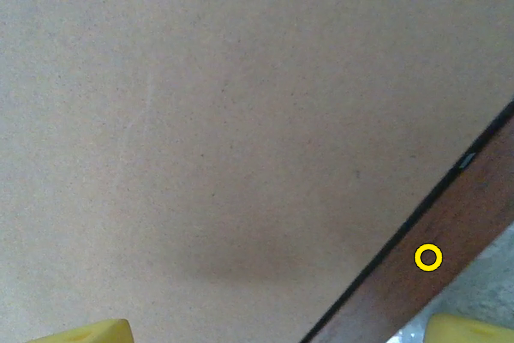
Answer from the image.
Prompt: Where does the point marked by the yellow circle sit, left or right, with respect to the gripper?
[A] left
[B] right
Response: [B] right

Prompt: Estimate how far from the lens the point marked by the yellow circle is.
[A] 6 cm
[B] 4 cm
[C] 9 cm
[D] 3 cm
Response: [C] 9 cm

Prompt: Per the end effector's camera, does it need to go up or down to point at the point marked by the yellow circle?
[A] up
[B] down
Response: [A] up

